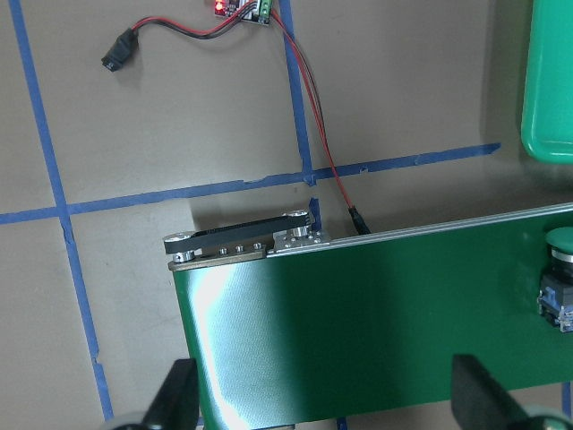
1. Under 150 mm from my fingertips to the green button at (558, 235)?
no
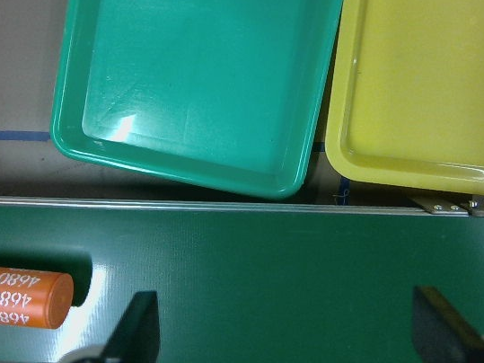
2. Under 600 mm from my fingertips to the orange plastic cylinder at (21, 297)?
yes
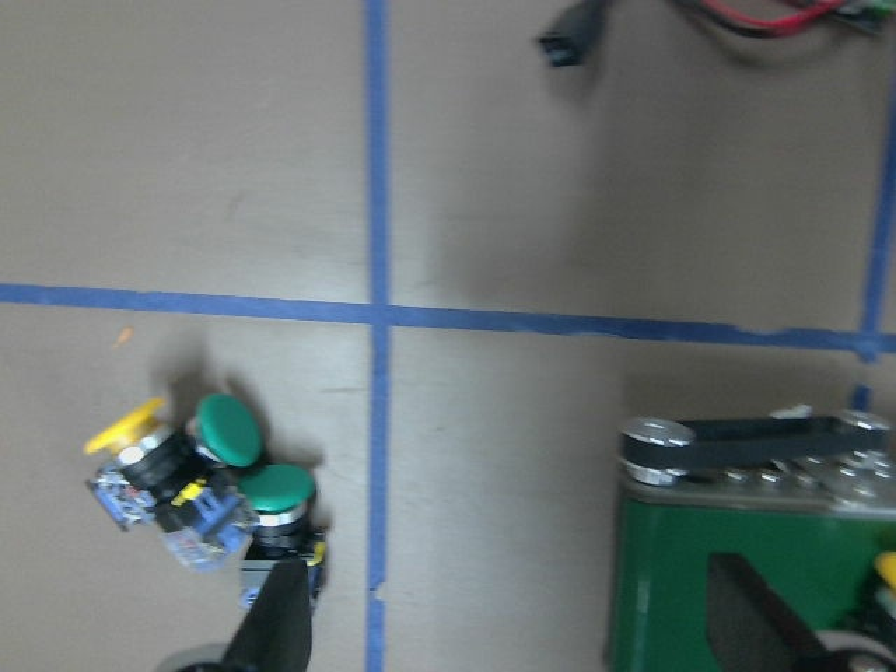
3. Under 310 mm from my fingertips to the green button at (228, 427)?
yes
